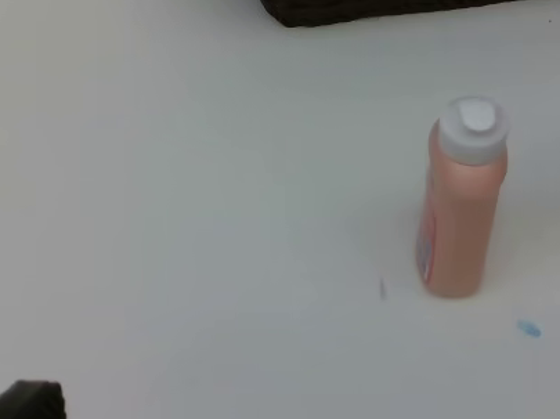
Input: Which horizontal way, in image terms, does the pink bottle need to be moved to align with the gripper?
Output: left
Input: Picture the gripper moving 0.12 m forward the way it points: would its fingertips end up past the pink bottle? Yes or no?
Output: no
